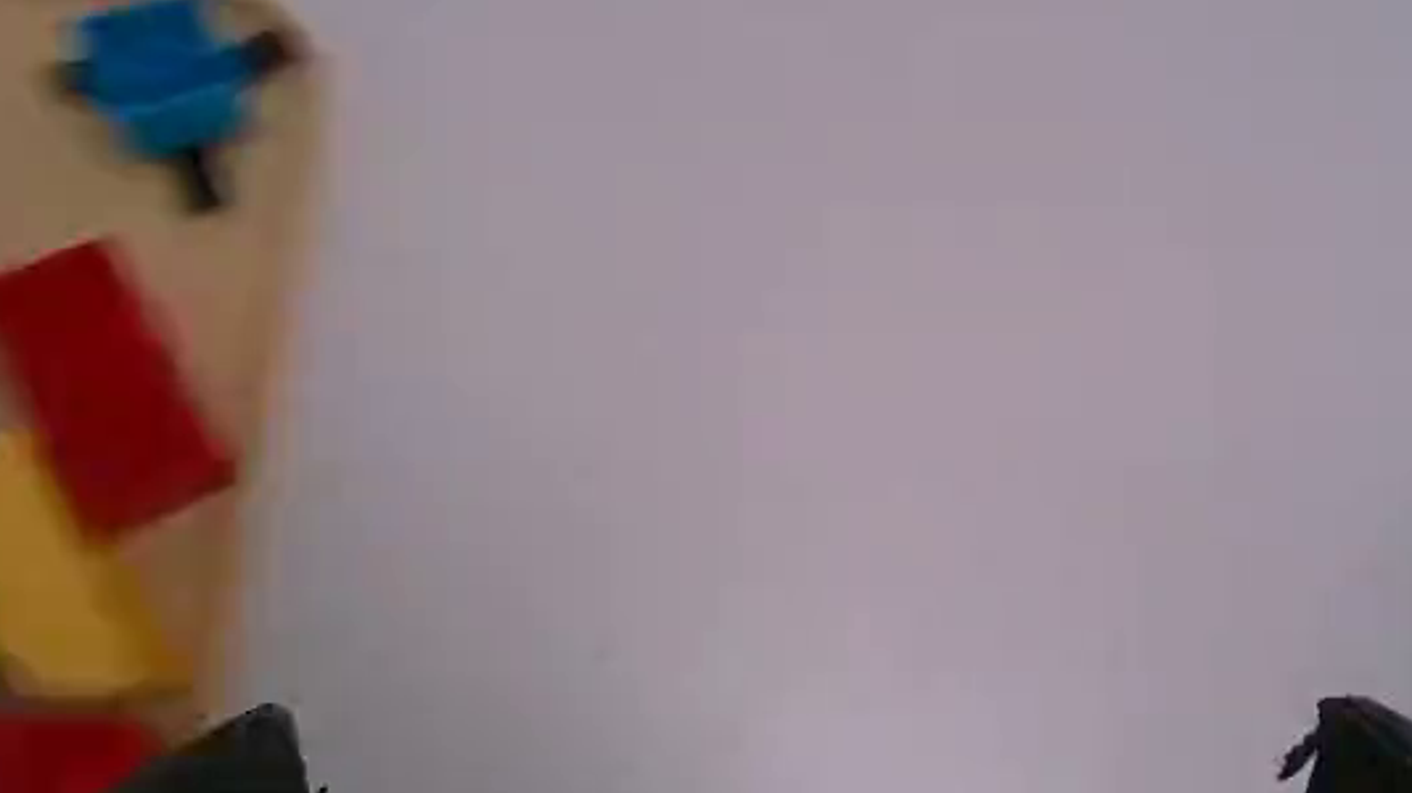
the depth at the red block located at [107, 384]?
Approx. 24 centimeters.
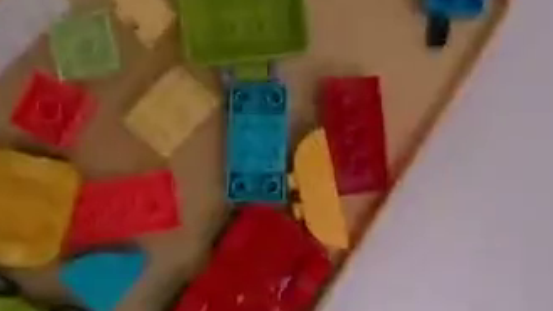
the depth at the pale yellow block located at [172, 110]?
Approx. 36 centimeters.
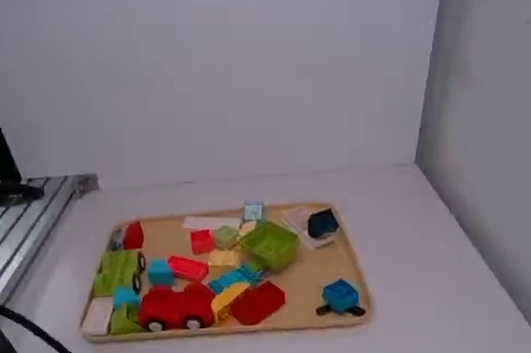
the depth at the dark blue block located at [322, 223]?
Approx. 61 centimeters.
